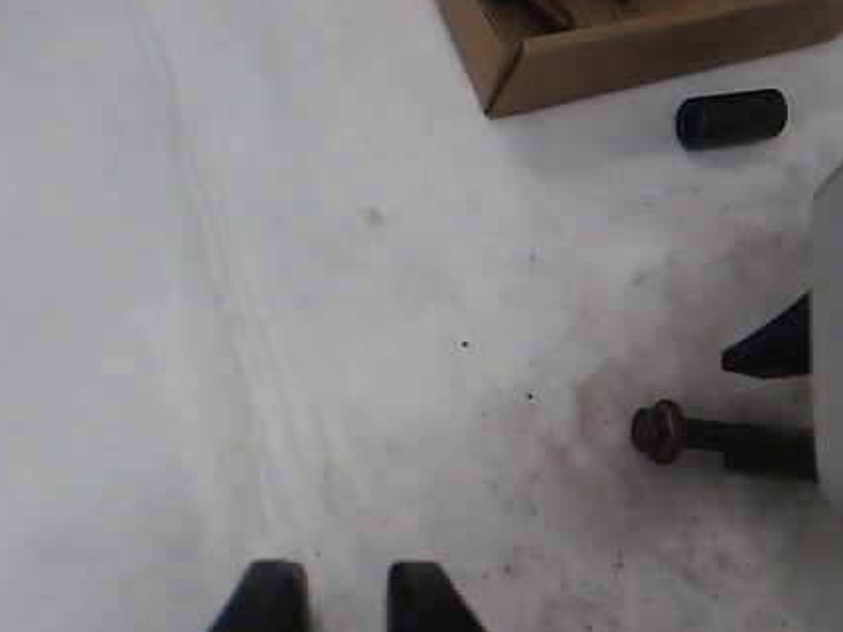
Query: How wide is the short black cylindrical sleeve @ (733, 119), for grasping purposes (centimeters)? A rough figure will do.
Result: Approximately 2 cm.
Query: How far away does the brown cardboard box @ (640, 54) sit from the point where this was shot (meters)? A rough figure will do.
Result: Approximately 0.34 m.
